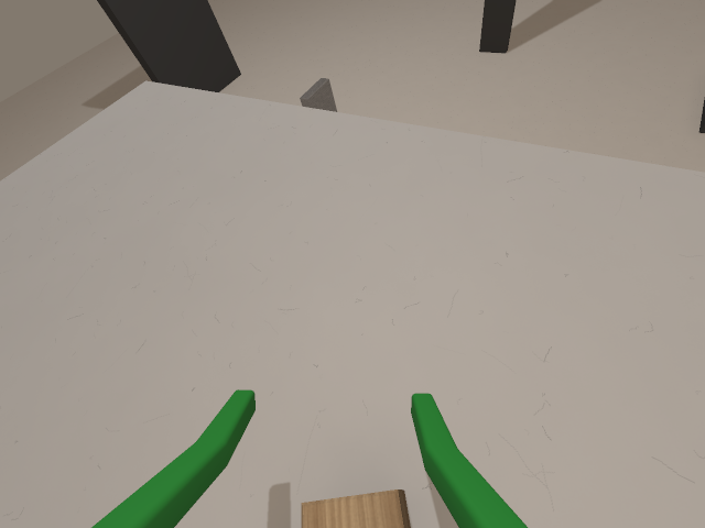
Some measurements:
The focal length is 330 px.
Q: Which is the far one, pixel x=532, y=252 or pixel x=465, y=65?
A: Pixel x=465, y=65
Q: Which is the far one, pixel x=449, y=8 or pixel x=632, y=117?
A: Pixel x=449, y=8
Q: Which is the far one, pixel x=102, y=459 or pixel x=539, y=99?
A: Pixel x=539, y=99
Q: How far is pixel x=94, y=457 away from pixel x=465, y=65?
A: 2.06 m
Q: distance from pixel x=539, y=99 to pixel x=632, y=117?
A: 0.35 m
